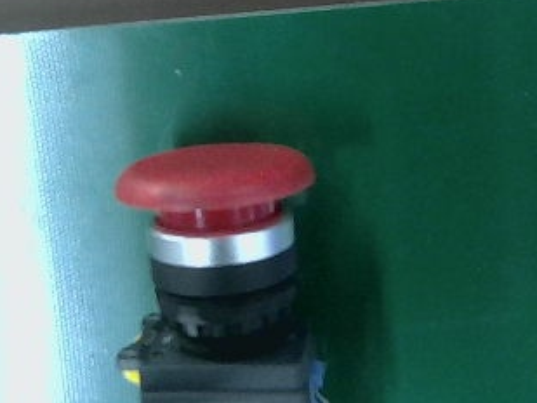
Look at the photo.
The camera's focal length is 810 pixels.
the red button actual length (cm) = 4
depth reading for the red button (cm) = 15
